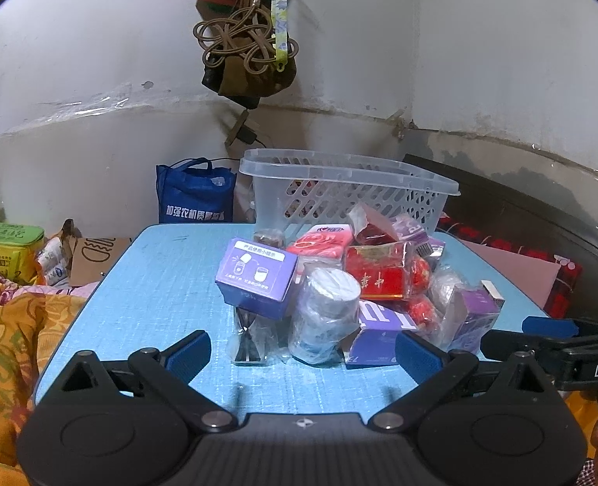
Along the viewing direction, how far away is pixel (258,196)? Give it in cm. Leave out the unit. 33
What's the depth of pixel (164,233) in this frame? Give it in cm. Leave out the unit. 44
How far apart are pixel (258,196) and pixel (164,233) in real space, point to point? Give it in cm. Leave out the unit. 20
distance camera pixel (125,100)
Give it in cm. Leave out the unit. 75
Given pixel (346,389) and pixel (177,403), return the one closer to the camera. pixel (177,403)
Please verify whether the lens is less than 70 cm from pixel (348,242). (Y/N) Y
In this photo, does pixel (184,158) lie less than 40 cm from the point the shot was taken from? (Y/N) N
